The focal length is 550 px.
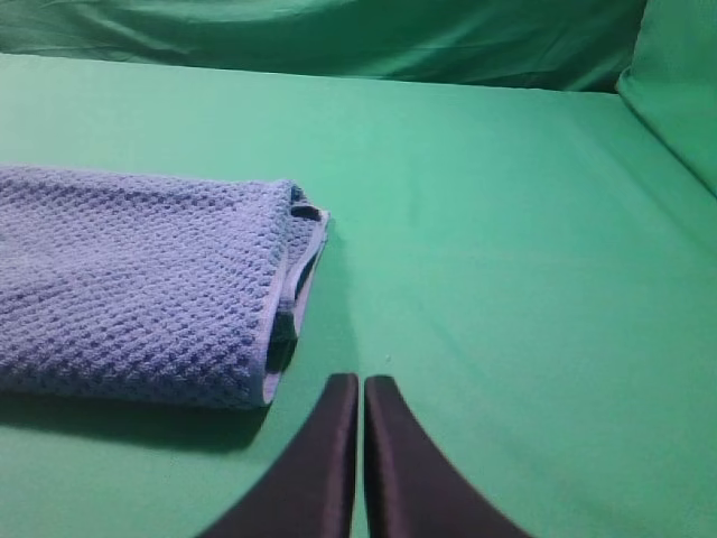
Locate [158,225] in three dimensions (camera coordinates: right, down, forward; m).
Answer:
(-0.133, -0.020, 0.374)

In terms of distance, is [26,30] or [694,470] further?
[26,30]

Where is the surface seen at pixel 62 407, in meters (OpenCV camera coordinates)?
(-0.149, 0.077, 0.283)

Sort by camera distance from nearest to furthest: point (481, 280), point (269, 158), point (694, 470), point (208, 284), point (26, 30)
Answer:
1. point (694, 470)
2. point (208, 284)
3. point (481, 280)
4. point (269, 158)
5. point (26, 30)

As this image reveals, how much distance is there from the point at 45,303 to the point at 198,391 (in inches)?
4.20

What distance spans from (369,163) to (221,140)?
149 mm

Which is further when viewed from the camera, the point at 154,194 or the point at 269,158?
the point at 269,158

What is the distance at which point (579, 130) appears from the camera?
0.567 m

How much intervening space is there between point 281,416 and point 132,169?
30.5cm

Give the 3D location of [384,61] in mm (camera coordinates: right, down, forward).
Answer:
(35, -248, 708)

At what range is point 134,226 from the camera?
373 mm

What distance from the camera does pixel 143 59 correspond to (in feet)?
2.496

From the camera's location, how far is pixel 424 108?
0.612 meters

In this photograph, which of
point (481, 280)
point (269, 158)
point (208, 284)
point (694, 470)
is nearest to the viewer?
point (694, 470)

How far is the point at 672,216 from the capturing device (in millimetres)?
436

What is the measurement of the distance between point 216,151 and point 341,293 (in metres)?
0.234

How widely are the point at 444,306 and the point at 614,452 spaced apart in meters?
0.123

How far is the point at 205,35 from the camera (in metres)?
0.725

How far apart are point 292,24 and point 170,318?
520 mm

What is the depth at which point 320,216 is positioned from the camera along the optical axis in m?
0.403

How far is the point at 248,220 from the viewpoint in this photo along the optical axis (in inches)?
14.17

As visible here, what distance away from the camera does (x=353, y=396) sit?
0.107m
